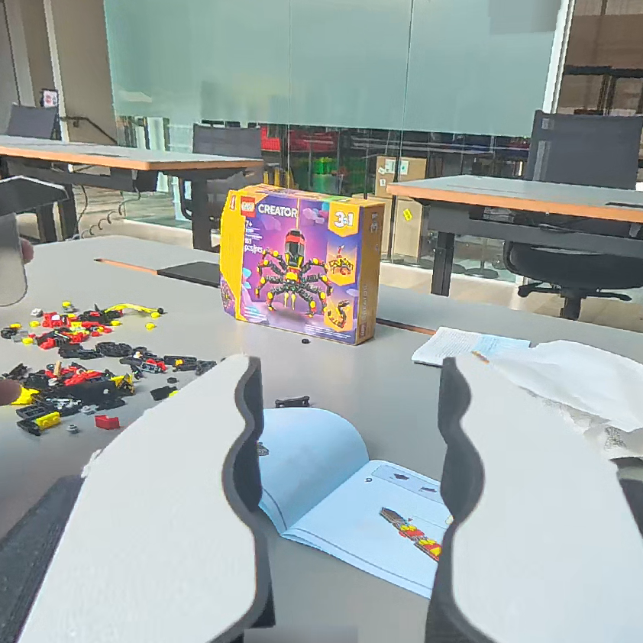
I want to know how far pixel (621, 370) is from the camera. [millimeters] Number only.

437

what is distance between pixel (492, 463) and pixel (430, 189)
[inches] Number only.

79.1

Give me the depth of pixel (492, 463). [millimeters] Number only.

91

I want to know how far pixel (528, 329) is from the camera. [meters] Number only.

0.727

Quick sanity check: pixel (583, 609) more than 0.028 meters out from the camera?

yes

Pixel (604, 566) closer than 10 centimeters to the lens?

yes

